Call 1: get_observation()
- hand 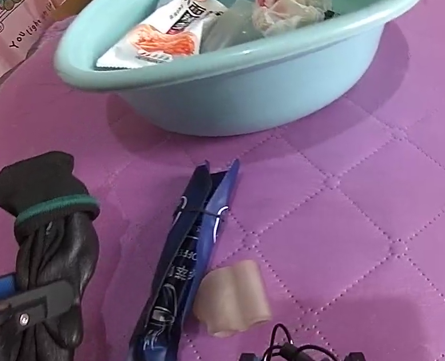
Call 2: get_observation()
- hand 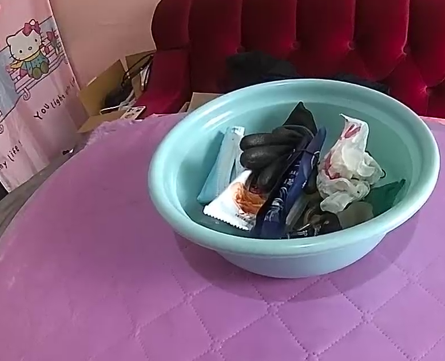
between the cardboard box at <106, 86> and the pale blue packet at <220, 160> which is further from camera the cardboard box
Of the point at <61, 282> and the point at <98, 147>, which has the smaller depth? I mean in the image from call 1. the point at <61, 282>
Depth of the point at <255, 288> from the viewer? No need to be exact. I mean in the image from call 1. 17 centimetres
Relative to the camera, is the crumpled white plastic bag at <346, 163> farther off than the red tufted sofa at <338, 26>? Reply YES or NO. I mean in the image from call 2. NO
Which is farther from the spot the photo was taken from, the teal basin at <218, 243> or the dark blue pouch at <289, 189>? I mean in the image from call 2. the dark blue pouch
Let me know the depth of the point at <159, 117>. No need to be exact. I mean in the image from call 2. 61 centimetres
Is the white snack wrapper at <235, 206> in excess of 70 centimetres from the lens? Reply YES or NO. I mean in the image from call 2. NO
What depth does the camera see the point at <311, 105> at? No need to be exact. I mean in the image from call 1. 23 centimetres
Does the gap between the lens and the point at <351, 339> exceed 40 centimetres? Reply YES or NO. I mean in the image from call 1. NO
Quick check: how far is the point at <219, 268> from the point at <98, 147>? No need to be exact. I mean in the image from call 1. 18 centimetres
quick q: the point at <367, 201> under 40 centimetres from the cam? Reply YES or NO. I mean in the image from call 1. YES
